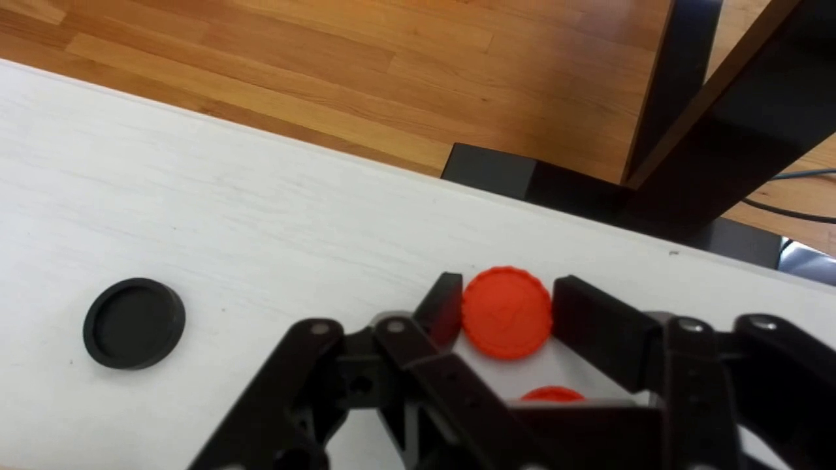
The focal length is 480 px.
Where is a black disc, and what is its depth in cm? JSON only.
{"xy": [134, 323], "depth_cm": 16.4}
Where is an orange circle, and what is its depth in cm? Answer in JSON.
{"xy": [507, 313], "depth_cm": 16.2}
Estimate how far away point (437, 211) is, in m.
0.180
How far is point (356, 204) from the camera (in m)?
0.182
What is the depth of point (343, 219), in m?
0.179
